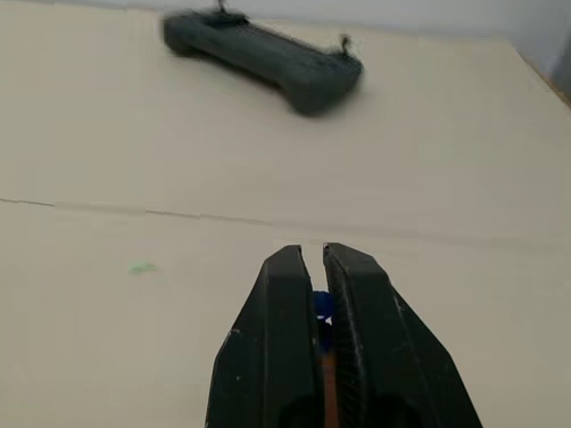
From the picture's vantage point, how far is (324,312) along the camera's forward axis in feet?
0.27

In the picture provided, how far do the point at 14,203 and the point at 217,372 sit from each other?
269 mm

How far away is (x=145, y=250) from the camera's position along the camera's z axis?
256 millimetres

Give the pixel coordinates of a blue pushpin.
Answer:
(321, 309)

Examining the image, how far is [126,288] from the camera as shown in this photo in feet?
0.77

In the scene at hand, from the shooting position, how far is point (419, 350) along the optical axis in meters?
0.07

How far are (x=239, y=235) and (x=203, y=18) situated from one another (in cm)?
26.3

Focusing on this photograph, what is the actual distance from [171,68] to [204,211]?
230 mm

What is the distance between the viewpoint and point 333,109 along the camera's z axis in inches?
16.44

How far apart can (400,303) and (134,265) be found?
20.2 cm

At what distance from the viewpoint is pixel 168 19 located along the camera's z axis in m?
0.43

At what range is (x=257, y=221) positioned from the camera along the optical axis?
0.29 metres

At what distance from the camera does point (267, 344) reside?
0.06 metres

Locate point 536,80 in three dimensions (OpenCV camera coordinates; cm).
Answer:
(29.3, -15.6, 53.4)

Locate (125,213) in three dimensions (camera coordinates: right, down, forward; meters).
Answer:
(-0.101, 0.000, 0.278)
